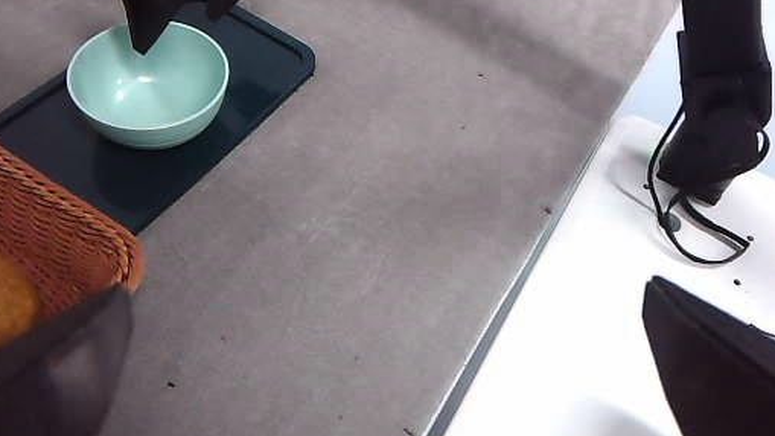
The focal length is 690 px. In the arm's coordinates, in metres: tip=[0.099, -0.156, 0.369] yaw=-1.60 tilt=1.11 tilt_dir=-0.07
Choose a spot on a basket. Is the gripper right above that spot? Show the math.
Basket: pixel (37, 226)
Spot straight below the gripper: below the picture
Error right in the picture ≈ -0.218 m
Error up in the picture ≈ 0.214 m
Picture right, in the arm's axes = (cos(yaw), sin(yaw)) = (cos(-1.60), sin(-1.60)) = (-0.029, -1.000)
Picture up, in the arm's axes = (-sin(yaw), cos(yaw)) = (1.000, -0.029)
Move = error right * picture right + error up * picture up = -0.218 * (-0.029, -1.000) + 0.214 * (1.000, -0.029) = (0.220, 0.212) m
New position = tip + move = (0.099, -0.156) + (0.220, 0.212) = (0.319, 0.056) m
Length of the move = sqrt(0.220^2 + 0.212^2) = 0.306 m
Lined up (within 0.02 m)? 0.306 >= 0.02, so no
